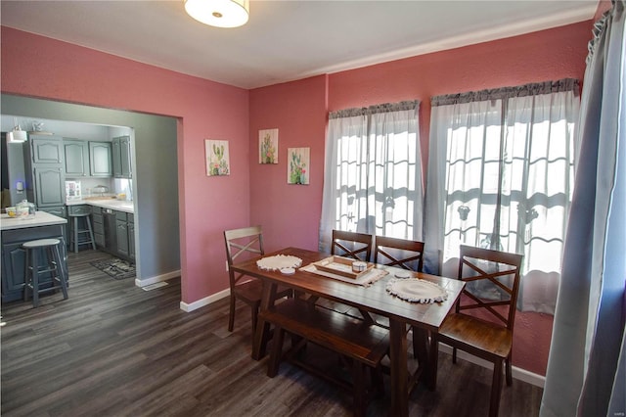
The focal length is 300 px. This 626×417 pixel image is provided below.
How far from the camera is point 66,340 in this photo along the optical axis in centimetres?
273

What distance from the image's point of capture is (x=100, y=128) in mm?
6180

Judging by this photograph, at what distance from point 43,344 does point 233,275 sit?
174 centimetres

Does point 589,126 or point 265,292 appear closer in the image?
point 589,126

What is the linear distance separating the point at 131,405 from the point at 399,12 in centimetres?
305

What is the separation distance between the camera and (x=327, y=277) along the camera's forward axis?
7.21 feet

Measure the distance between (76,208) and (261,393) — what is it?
5.41 m

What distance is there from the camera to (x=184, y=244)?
3291 millimetres

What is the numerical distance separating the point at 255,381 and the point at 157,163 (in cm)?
303

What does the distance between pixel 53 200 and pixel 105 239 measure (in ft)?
3.61

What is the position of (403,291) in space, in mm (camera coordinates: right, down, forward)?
(574, 524, 1928)

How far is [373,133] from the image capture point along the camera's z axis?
281 cm

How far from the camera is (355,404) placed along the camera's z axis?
6.10ft

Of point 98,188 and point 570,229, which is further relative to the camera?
point 98,188

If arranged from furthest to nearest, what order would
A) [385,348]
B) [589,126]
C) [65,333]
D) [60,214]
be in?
[60,214]
[65,333]
[385,348]
[589,126]

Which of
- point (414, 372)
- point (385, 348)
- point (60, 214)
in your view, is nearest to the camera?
point (385, 348)

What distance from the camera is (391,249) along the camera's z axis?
2748 mm

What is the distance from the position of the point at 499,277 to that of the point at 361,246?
1163mm

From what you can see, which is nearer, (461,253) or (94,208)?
(461,253)

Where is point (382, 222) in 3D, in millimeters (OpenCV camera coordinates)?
(648, 131, 2816)

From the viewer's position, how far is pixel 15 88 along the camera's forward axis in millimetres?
2125

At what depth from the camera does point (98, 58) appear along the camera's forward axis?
2.51 m

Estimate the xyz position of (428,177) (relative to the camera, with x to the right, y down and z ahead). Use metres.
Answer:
(0.98, -0.26, 2.56)
